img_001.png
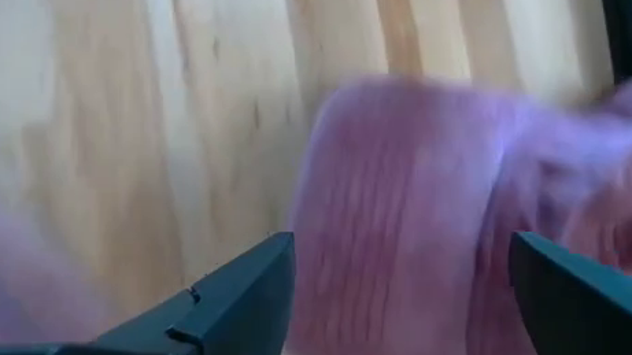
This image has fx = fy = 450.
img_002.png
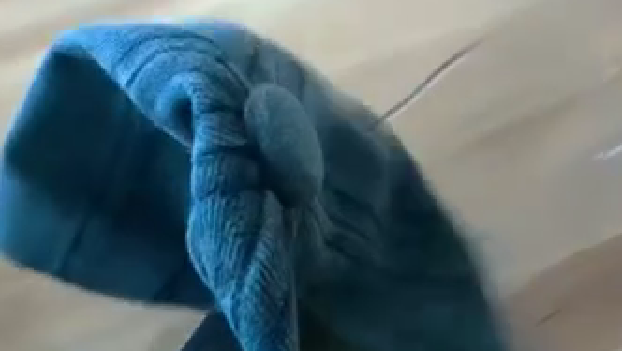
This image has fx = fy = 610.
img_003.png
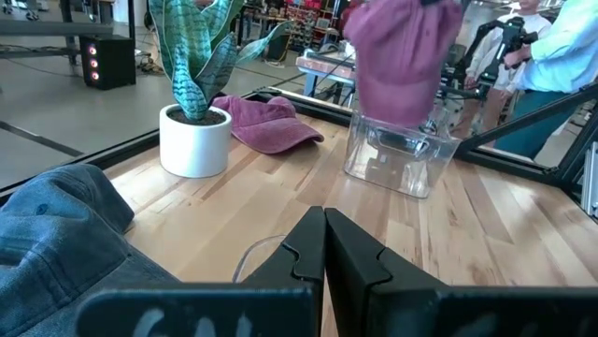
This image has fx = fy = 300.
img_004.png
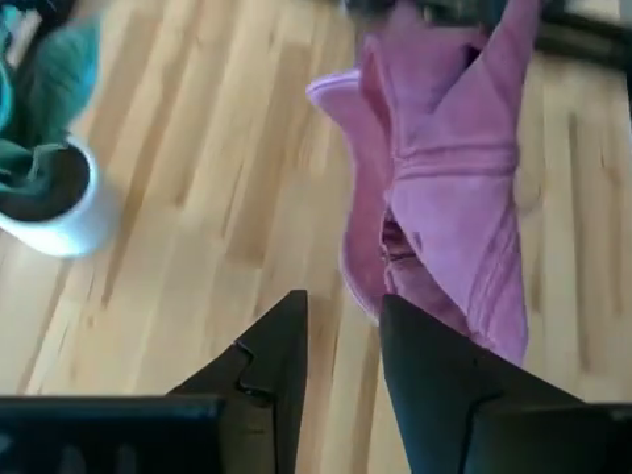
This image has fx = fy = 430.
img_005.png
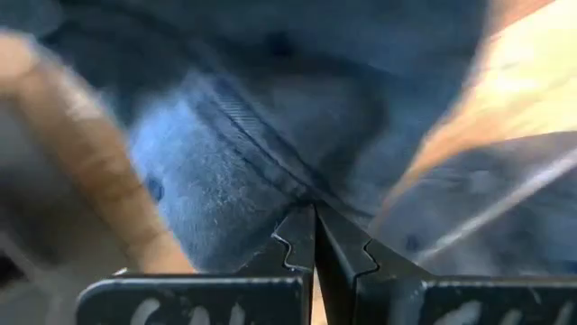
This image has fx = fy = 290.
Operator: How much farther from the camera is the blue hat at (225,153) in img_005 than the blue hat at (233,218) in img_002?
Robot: 0.031 m.
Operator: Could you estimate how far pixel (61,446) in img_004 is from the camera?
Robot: 0.035 m.
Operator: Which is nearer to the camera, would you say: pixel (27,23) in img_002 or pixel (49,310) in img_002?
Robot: Pixel (49,310) in img_002.
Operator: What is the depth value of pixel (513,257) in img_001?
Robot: 0.100 m.
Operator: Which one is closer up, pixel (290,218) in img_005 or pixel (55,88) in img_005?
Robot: Pixel (290,218) in img_005.
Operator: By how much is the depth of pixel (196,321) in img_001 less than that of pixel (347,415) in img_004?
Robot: 0.336 m.
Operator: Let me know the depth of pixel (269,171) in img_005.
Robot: 0.118 m.
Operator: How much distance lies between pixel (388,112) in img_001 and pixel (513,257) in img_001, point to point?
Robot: 0.086 m.
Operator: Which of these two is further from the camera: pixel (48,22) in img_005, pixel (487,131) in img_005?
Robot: Pixel (487,131) in img_005.
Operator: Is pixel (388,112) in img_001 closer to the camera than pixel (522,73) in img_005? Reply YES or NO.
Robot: YES.
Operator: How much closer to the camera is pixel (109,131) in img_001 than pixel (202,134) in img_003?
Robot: 0.211 m.
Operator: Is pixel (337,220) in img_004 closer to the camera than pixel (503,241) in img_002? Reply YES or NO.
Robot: NO.
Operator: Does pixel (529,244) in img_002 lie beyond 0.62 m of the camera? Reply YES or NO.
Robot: NO.
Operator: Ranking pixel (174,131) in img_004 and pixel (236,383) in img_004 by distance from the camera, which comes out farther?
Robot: Pixel (174,131) in img_004.
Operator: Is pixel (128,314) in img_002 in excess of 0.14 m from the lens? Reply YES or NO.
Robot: YES.
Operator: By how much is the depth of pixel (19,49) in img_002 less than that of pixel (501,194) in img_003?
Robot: 0.235 m.
